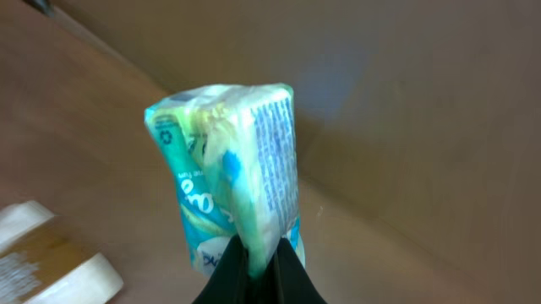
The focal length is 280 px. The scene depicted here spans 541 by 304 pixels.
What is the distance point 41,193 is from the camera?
345 mm

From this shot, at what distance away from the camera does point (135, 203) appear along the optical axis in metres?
0.367

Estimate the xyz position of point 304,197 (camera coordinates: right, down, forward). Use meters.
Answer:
(0.058, 0.073, 0.435)

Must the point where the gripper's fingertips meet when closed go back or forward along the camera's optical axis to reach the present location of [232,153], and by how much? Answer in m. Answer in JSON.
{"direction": "back", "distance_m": 0.023}

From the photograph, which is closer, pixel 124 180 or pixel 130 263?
pixel 130 263

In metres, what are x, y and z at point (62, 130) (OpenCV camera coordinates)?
(-0.303, -0.030, 0.401)

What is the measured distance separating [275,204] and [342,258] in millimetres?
356

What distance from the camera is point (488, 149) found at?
0.271 metres

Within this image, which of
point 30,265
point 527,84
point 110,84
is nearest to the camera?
point 527,84

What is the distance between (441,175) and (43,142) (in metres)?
0.527

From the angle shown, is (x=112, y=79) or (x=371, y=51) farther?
(x=112, y=79)

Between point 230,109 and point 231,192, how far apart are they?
2.3cm

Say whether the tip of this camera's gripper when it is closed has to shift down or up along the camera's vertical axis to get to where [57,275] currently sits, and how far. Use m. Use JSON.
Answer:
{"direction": "down", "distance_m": 0.080}

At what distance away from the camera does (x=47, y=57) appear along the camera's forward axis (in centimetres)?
46.9

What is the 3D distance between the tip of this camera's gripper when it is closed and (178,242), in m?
0.294

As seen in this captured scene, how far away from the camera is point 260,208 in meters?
0.077

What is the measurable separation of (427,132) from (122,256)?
1.243 feet

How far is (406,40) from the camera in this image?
246 mm

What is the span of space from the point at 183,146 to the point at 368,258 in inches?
15.61

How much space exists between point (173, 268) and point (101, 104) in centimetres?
29.0

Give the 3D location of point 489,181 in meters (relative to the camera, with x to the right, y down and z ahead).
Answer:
(0.240, 0.034, 0.295)

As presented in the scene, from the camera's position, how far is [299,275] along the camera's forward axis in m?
0.068

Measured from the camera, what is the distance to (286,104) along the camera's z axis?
87 mm

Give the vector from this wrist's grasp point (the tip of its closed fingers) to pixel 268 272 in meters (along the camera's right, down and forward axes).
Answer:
(0.000, -0.001, -0.018)

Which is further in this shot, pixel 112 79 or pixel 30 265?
pixel 112 79

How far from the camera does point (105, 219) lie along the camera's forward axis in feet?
1.138

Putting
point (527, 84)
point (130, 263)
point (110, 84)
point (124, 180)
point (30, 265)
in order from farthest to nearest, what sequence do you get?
point (110, 84)
point (124, 180)
point (130, 263)
point (30, 265)
point (527, 84)
